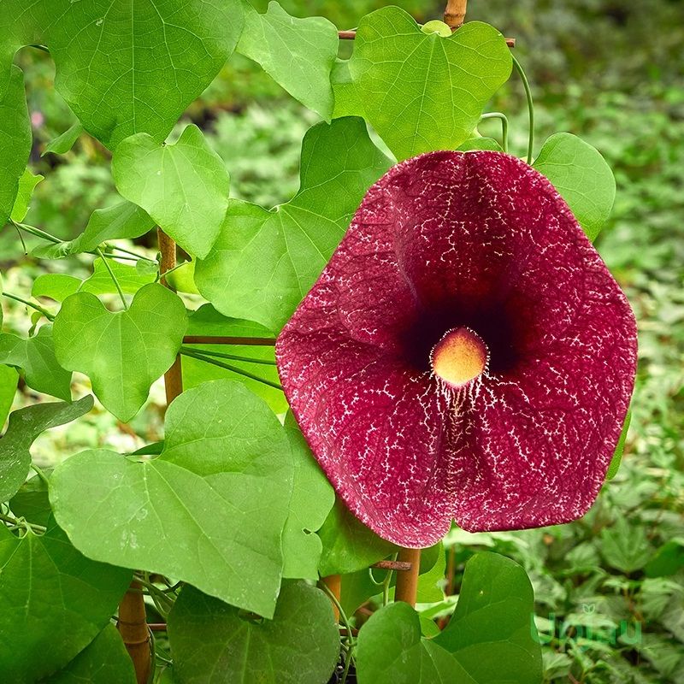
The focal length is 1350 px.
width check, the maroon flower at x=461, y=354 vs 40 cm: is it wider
no

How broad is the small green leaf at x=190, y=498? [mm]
roughly 104 mm

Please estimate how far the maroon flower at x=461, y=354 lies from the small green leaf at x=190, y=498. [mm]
I get 150 mm.

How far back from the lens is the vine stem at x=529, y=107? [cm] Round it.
Looks like 67 cm.

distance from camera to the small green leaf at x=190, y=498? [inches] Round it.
Estimated at 24 in.

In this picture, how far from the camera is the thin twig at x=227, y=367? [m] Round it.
0.68 m, roughly.

